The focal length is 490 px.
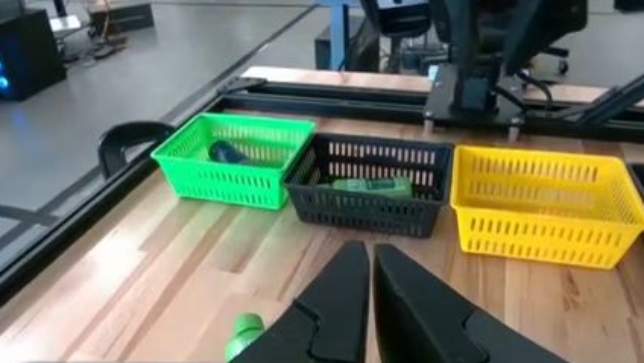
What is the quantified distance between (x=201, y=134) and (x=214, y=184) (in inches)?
4.03

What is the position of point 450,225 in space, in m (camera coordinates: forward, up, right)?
(0.489, -0.044, 0.127)

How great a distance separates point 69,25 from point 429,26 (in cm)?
456.8

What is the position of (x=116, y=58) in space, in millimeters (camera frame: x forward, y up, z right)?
(4014, 999, -1676)

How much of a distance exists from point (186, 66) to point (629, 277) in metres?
3.73

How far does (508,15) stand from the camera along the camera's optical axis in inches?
12.50

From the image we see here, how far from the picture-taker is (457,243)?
1.527 ft

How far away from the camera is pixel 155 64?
12.652 ft

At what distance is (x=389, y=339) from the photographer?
8.5 centimetres

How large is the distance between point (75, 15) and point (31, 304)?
15.797ft

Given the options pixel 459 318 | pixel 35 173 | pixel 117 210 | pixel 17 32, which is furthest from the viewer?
pixel 17 32

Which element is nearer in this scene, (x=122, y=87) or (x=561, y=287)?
(x=561, y=287)

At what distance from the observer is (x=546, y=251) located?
0.42 m

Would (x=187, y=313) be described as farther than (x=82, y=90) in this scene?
No

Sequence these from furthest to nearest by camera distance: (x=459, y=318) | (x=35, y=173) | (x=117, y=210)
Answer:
1. (x=35, y=173)
2. (x=117, y=210)
3. (x=459, y=318)

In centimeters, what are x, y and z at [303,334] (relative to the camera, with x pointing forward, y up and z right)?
(6.5, -2.0, -0.3)

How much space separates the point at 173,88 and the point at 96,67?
939 millimetres

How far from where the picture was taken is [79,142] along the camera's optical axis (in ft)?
9.06

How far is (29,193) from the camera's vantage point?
228.4 centimetres

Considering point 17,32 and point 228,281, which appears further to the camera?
point 17,32

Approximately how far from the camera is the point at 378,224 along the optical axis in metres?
0.48

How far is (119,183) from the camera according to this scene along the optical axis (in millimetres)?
563

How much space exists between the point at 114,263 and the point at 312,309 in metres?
0.44
